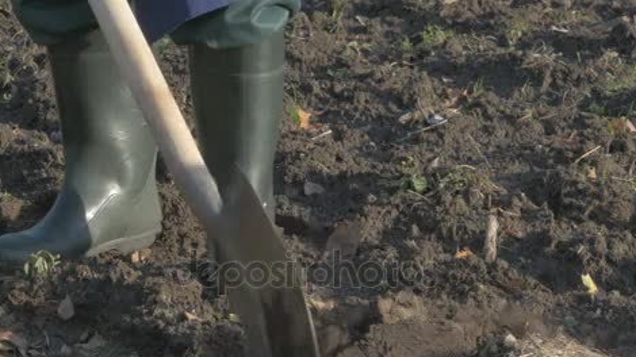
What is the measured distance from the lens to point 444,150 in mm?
3979

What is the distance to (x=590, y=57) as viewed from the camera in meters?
4.54

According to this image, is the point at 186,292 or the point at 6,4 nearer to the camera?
the point at 186,292

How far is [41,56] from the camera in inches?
180

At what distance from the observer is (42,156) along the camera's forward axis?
3928mm

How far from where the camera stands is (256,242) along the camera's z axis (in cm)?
269

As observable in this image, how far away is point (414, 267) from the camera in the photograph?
11.0ft

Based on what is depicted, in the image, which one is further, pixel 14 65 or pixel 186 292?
pixel 14 65

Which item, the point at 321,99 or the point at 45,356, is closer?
the point at 45,356

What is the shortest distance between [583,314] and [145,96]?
1235 mm

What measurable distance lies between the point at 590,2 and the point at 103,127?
2.32 meters

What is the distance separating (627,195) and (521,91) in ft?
2.40

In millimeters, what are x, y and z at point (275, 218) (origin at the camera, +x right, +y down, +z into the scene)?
(-119, 111, 3672)

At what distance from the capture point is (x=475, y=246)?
350cm

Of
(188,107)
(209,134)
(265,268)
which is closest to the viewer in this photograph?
(265,268)

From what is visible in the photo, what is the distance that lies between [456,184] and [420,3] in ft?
4.65

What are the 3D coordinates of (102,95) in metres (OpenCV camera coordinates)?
(-0.56, -0.21, 3.39)

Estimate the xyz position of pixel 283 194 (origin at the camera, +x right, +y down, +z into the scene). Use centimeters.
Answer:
(-10, 5, 382)

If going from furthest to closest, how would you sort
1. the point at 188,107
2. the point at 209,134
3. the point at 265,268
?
the point at 188,107
the point at 209,134
the point at 265,268

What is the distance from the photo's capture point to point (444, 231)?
353cm

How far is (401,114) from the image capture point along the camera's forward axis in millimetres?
4215

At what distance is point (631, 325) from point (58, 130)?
195cm

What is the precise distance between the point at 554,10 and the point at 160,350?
2484 millimetres
